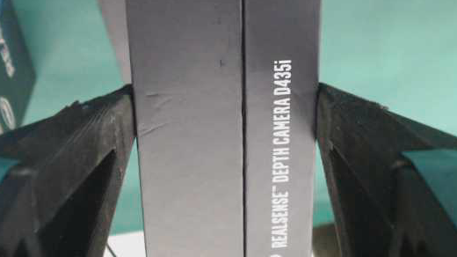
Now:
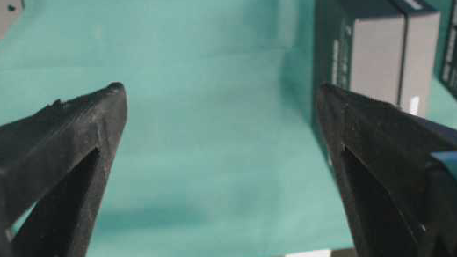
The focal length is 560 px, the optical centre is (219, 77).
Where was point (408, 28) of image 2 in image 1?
out of view
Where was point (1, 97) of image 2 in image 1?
out of view
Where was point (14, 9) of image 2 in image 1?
out of view
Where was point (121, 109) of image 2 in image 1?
on the gripper
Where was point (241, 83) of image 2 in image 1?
out of view
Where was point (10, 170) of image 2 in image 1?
on the gripper
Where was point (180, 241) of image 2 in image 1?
out of view
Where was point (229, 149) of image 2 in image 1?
out of view
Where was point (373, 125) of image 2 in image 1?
on the gripper
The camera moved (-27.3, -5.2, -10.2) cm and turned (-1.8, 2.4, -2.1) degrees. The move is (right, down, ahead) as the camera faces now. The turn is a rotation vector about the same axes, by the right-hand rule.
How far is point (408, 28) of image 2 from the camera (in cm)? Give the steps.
In image 1: out of view, so can't triangulate
Estimated depth ≈ 33.8 cm
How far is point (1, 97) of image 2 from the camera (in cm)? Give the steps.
In image 1: out of view, so can't triangulate
Estimated depth ≈ 41.7 cm
